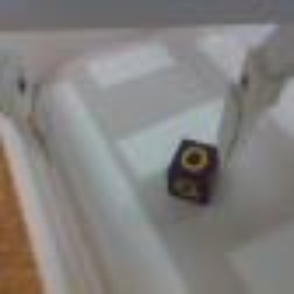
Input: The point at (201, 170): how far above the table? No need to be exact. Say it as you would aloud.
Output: three centimetres
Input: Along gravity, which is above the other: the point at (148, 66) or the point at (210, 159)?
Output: the point at (210, 159)
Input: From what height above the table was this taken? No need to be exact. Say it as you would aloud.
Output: twenty-seven centimetres
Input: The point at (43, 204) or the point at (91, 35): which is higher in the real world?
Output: the point at (43, 204)
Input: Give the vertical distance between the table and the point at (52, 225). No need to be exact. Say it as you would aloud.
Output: nine centimetres
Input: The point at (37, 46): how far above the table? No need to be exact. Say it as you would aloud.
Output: three centimetres
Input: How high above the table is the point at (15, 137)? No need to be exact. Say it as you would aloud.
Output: ten centimetres
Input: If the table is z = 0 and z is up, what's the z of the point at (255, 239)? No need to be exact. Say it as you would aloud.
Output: zero centimetres
